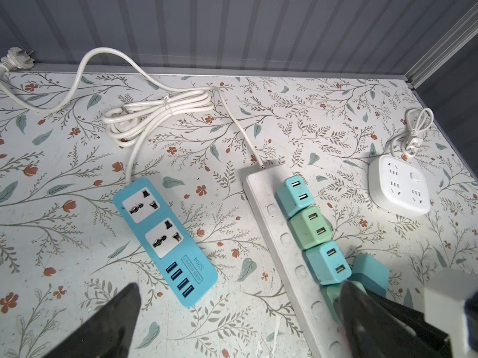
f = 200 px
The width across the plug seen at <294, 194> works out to 1.7 inches.
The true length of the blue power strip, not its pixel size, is 6.2 inches.
